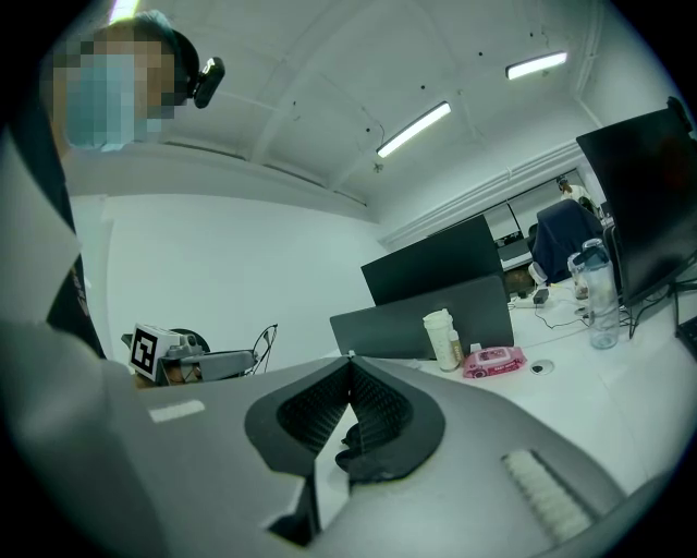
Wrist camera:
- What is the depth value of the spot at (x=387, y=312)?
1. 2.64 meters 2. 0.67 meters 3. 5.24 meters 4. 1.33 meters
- 2.
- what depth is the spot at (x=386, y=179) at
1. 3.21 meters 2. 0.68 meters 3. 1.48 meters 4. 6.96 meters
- 1.
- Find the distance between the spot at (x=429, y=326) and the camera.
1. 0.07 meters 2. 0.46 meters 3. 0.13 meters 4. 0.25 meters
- 2.
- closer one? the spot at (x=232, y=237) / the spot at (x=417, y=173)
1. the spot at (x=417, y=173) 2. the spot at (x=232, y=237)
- 2.
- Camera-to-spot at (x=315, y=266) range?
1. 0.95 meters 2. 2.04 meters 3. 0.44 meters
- 2.
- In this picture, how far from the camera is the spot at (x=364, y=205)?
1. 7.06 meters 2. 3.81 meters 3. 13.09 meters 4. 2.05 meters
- 2.
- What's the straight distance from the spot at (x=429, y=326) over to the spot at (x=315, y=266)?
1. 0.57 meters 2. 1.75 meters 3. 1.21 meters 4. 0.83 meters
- 2.
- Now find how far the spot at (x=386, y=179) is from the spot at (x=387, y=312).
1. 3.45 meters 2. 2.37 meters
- 1.
